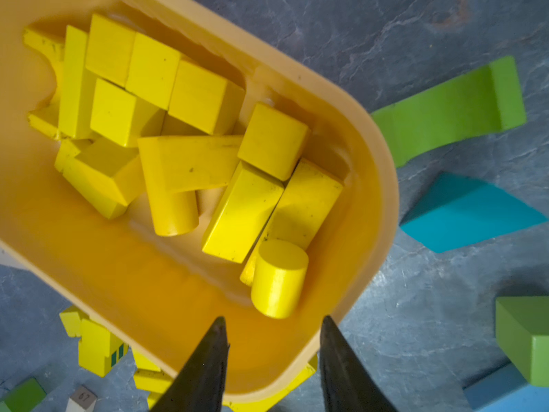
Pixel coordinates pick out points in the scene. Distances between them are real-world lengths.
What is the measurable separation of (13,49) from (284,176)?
0.592ft

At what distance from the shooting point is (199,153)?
137mm

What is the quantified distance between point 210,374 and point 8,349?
0.409 meters

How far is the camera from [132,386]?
256 mm

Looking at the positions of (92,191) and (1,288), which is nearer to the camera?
(92,191)

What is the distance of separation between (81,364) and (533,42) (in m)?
0.393

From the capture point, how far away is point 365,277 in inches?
3.74

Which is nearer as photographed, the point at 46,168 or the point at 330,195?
the point at 330,195

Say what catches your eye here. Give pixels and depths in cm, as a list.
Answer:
- teal wedge [467,214]: 11.6 cm
- short yellow cylinder [279,278]: 12.5 cm

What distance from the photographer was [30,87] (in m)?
0.150

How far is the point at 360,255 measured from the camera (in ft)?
0.329

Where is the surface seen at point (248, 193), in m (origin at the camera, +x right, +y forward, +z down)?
(-0.016, 0.141, -0.008)

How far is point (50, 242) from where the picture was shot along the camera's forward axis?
15.0cm

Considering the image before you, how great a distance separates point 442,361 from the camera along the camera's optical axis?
16.7 centimetres

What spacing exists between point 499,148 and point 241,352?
0.188 meters

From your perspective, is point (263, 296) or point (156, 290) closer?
point (263, 296)

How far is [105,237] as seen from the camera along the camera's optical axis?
0.174 metres

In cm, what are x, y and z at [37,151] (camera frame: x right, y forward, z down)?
(-17.5, 16.6, -3.7)
